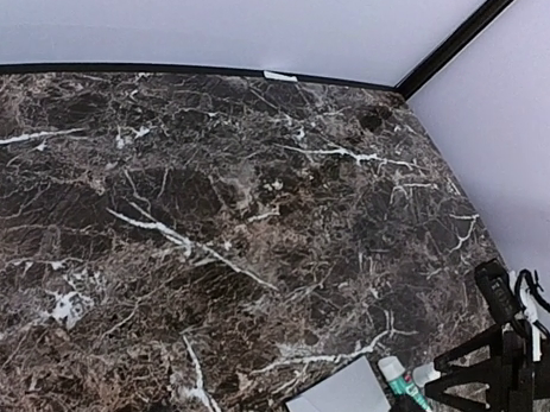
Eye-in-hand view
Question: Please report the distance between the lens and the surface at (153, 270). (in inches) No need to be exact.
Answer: About 13 in.

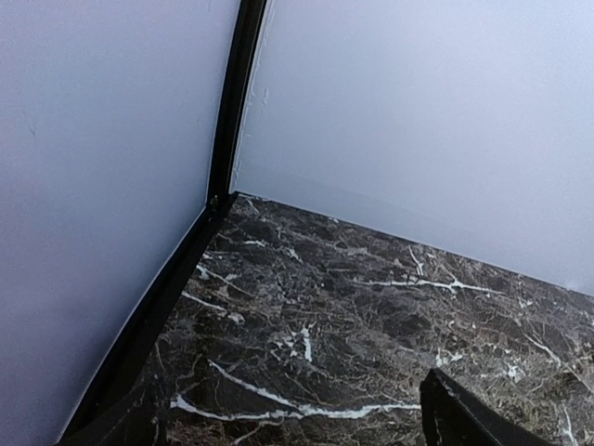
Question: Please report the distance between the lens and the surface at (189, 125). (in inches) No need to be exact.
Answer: About 13 in.

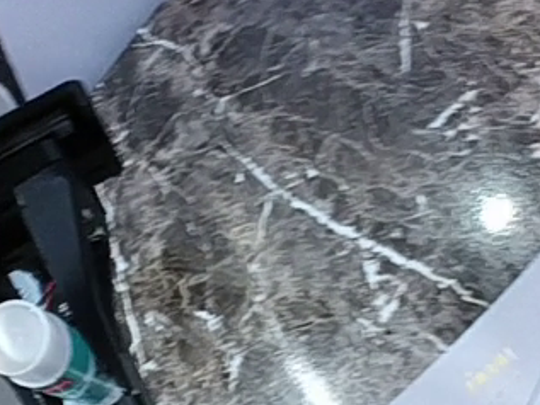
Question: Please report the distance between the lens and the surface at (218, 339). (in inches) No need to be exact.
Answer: About 17 in.

